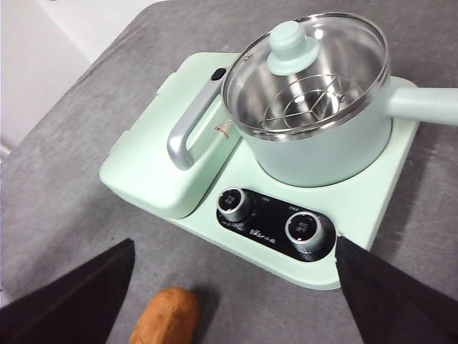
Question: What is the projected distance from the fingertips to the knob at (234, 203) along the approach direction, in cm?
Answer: 19.9cm

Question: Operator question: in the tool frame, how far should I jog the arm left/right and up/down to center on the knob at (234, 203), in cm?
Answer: 0.1cm to the left, 8.3cm down

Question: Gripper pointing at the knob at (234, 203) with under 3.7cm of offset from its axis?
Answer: no

